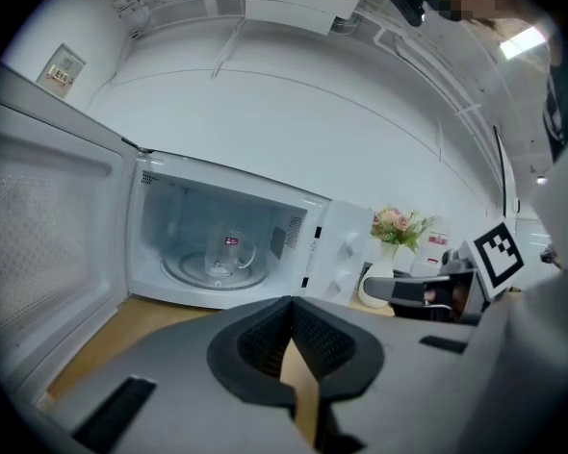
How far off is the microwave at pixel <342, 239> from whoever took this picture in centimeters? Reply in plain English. The depth is 25 centimetres.
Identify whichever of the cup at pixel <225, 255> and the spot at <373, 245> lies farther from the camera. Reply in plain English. The spot at <373, 245> is farther.
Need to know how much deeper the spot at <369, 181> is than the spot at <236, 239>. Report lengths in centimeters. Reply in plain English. That's about 82 centimetres.
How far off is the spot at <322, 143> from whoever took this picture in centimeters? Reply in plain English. Looks like 103 centimetres.
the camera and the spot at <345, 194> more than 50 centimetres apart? yes
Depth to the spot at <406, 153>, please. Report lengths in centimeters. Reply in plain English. 112 centimetres from the camera.
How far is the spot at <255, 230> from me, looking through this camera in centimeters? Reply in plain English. Maybe 50 centimetres.
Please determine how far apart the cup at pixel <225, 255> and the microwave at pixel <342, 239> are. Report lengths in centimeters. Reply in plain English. Estimated: 23 centimetres.
